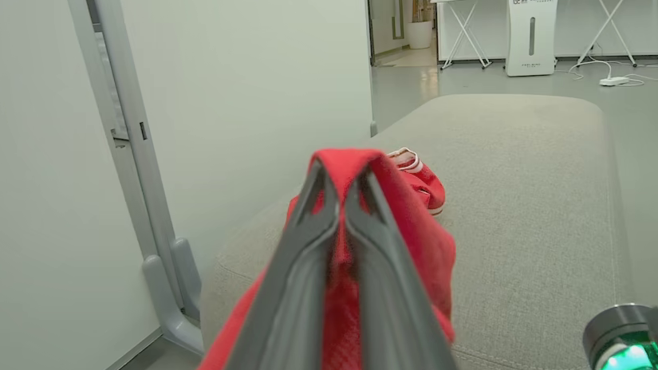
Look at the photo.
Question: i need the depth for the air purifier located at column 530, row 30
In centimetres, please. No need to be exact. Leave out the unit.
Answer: 290

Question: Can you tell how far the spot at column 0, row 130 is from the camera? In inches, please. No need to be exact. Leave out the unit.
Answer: 21

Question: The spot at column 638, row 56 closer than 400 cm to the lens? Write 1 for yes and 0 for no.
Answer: 1

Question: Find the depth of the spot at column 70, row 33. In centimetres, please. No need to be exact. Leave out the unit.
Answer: 60

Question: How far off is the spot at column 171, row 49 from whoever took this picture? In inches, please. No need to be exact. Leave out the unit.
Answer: 30

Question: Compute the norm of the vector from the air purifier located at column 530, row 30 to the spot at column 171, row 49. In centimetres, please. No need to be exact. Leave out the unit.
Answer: 301

